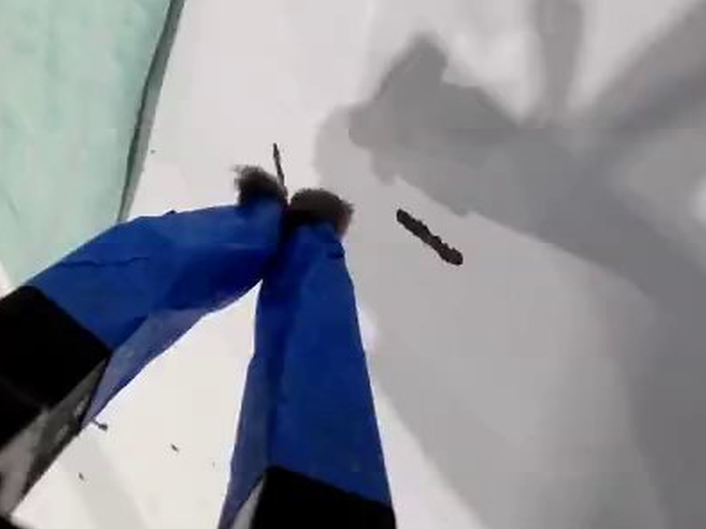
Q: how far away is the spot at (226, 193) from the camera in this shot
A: 7.9 in.
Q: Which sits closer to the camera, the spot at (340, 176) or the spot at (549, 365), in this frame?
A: The spot at (549, 365).
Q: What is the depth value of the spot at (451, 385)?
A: 6.5 in.
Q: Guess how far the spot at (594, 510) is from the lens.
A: 5.9 in.
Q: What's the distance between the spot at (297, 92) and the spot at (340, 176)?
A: 0.8 in.
